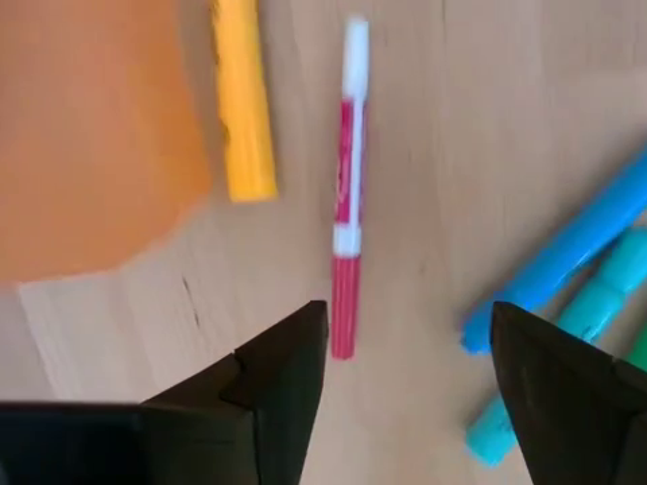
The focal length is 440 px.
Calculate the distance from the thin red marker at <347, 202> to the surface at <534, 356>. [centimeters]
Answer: 10.7
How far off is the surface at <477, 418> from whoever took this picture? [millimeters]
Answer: 194
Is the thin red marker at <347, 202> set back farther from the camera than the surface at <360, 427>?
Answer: No
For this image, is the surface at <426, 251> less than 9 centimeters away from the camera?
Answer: No
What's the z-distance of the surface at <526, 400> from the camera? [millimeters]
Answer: 81
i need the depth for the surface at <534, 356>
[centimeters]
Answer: 7.7
